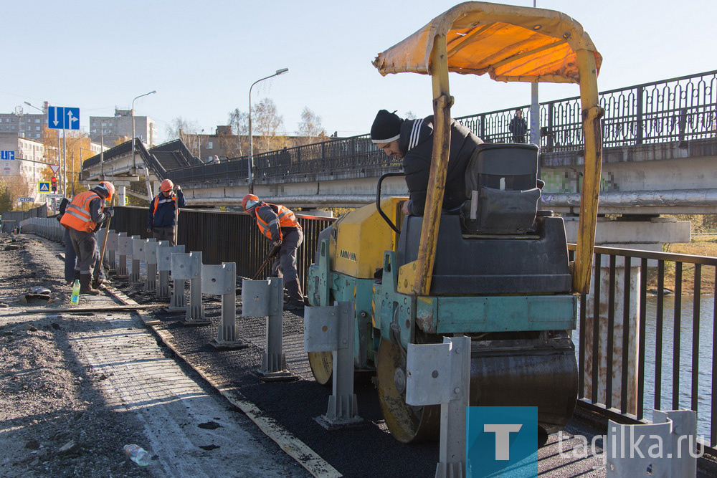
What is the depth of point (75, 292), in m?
9.625
